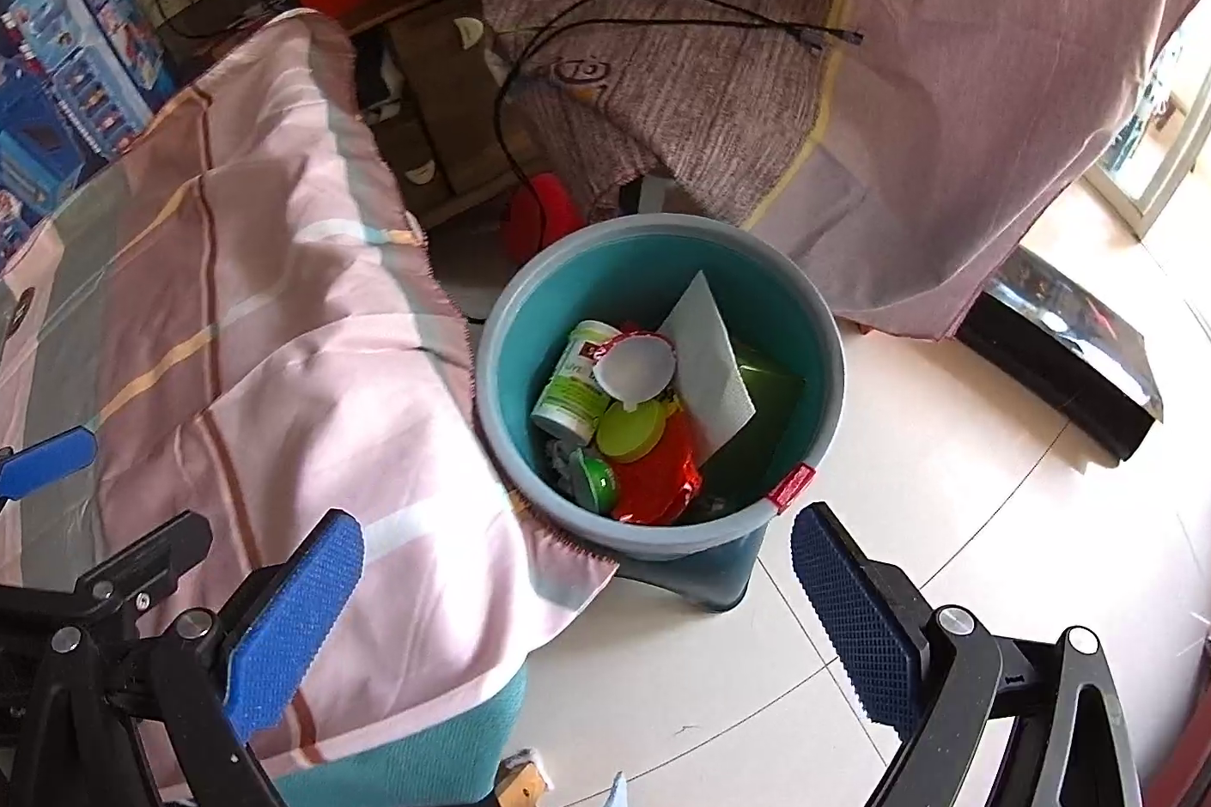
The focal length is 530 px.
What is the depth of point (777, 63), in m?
0.38
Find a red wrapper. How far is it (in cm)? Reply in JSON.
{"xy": [659, 478], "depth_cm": 33.9}
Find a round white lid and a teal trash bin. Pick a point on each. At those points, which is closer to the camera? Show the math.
Round white lid: pixel (637, 367), depth ≈ 39.3 cm
Teal trash bin: pixel (500, 362), depth ≈ 34.9 cm
Compare the depths: 34.9 < 39.3
Closer to the camera: teal trash bin
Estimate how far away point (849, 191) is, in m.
0.42
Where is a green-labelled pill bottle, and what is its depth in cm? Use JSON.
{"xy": [573, 388], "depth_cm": 39.6}
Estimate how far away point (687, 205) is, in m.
0.41
